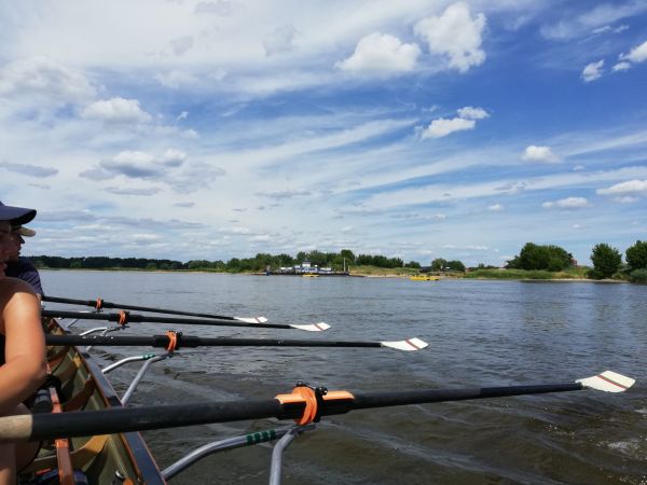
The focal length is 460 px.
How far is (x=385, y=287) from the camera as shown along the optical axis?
67.9 m

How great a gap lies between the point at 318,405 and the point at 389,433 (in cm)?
468

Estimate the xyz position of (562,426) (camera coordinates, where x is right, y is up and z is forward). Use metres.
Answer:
(3.73, -2.87, 7.21)

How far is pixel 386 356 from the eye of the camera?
12320 millimetres

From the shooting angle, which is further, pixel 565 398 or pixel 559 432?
pixel 565 398

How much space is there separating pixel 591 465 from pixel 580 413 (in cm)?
215

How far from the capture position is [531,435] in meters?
6.77

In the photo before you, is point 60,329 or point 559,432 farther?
point 60,329

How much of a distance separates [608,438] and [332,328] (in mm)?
12858

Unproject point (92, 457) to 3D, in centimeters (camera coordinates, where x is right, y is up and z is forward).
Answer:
(-183, -170, 365)

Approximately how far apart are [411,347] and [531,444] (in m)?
2.14

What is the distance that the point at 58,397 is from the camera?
459 centimetres

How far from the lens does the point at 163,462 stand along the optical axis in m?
5.73

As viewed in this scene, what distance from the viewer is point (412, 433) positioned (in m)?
6.82

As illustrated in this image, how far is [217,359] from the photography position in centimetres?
1153

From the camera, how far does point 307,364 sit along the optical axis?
445 inches

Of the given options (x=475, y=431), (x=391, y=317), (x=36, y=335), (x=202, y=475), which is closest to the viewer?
(x=36, y=335)

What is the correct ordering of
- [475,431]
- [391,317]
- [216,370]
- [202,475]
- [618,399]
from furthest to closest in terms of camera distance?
[391,317] → [216,370] → [618,399] → [475,431] → [202,475]

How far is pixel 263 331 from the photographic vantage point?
17.2m

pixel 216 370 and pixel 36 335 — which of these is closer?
pixel 36 335

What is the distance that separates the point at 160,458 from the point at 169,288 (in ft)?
160

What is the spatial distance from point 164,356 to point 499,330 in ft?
54.3

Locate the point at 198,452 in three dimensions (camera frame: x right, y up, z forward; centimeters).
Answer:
(-79, -134, 295)
